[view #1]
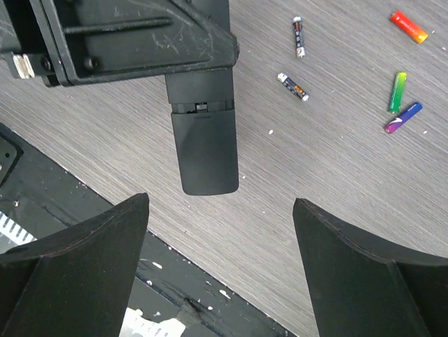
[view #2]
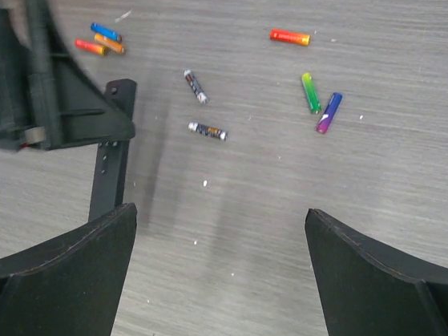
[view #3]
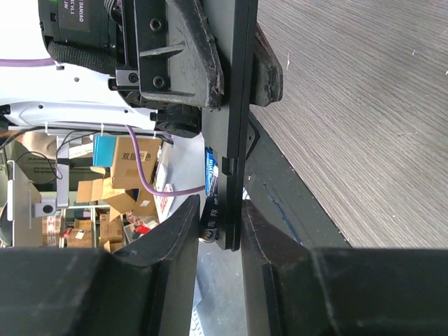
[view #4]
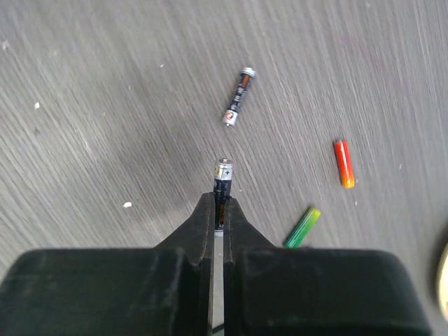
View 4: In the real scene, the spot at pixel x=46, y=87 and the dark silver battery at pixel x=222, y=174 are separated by 119 mm, point to point.
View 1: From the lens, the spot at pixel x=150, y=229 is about 351 mm away.
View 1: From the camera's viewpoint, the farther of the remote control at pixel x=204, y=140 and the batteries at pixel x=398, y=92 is the batteries.
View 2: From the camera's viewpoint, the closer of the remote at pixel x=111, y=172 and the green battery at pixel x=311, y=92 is the remote.
